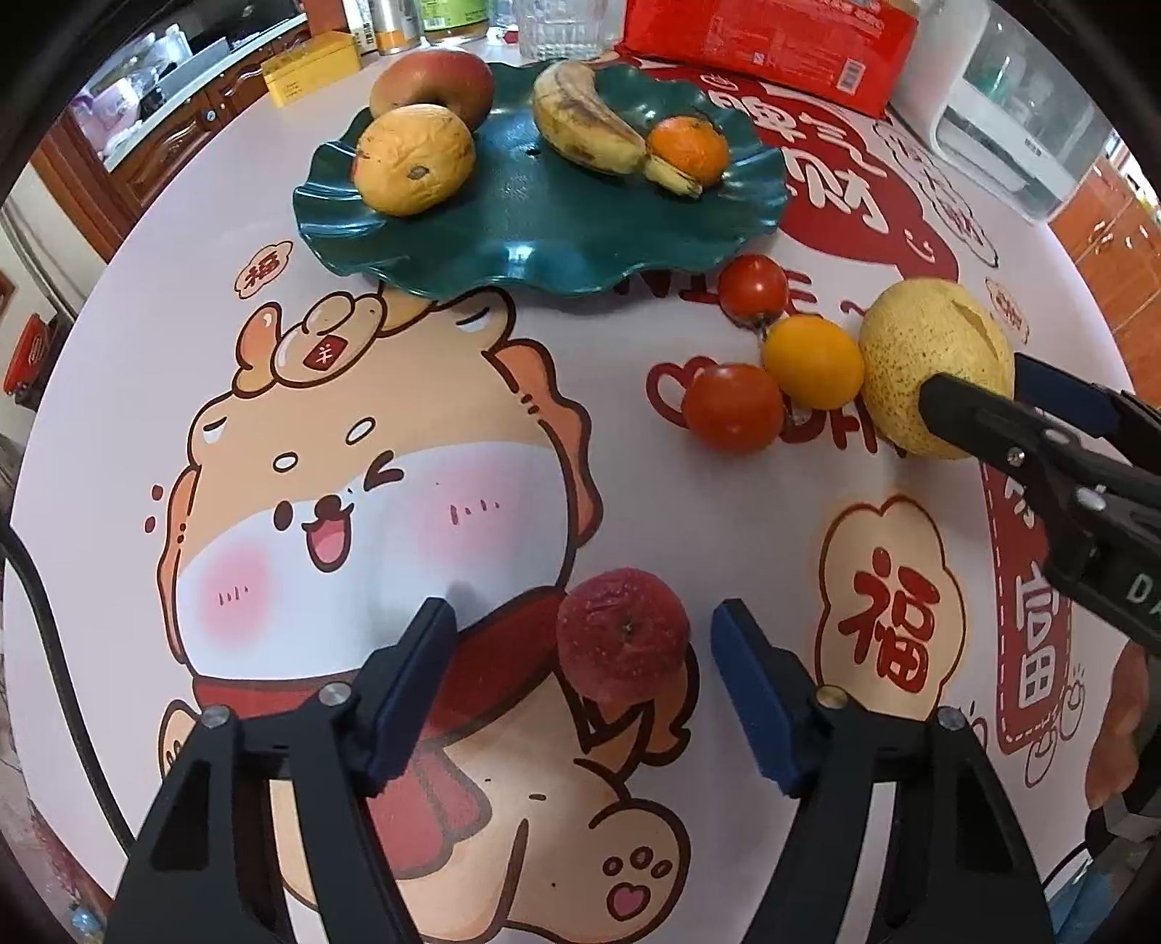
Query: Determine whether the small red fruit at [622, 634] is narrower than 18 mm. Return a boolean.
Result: false
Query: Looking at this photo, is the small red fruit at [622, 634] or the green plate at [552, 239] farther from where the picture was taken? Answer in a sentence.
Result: Comparing the small red fruit at [622, 634] with the green plate at [552, 239], the object at greater depth is the green plate.
